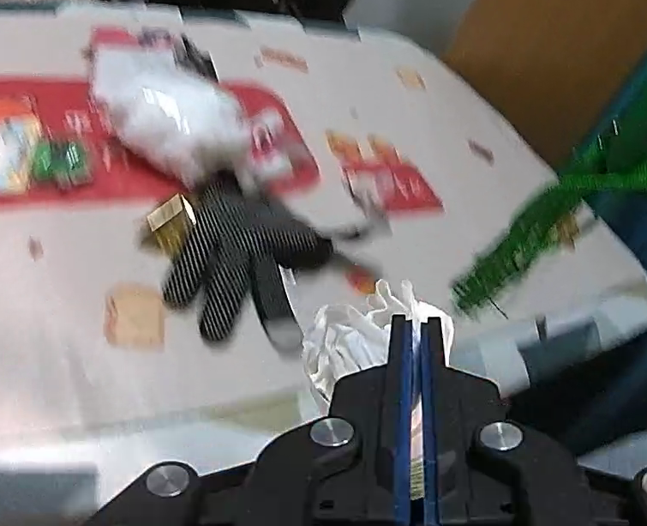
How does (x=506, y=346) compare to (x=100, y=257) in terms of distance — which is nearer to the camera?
(x=100, y=257)

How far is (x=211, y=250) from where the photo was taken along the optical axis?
1.194 feet

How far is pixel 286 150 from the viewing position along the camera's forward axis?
1.662ft

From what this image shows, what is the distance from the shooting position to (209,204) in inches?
15.03

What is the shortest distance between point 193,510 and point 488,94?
0.892 m

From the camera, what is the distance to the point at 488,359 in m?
0.412

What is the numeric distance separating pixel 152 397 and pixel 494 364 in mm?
263

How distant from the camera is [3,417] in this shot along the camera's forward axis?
26.2 centimetres

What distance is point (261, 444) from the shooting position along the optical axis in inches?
12.40

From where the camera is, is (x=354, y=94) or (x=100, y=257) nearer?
(x=100, y=257)

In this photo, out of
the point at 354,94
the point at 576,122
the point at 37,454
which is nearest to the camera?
the point at 37,454

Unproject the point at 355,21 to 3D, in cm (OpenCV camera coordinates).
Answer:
(7.6, -68.5, 139.2)

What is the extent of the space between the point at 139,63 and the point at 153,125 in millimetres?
164

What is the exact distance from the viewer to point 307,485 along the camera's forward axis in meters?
0.073

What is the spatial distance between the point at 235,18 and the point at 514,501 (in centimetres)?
71.8

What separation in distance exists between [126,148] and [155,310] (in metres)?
0.168

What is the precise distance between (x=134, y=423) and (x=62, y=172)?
0.202 meters

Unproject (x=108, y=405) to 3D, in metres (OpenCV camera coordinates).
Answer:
(-0.131, 0.088, 0.293)

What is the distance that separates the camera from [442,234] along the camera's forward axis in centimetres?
49.4

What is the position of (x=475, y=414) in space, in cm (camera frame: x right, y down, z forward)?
(2.7, 2.8, 9.2)

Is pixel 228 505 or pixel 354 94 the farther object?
pixel 354 94

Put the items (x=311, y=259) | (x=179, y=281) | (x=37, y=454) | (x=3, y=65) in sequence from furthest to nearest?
(x=3, y=65), (x=311, y=259), (x=179, y=281), (x=37, y=454)

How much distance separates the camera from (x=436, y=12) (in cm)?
130.3
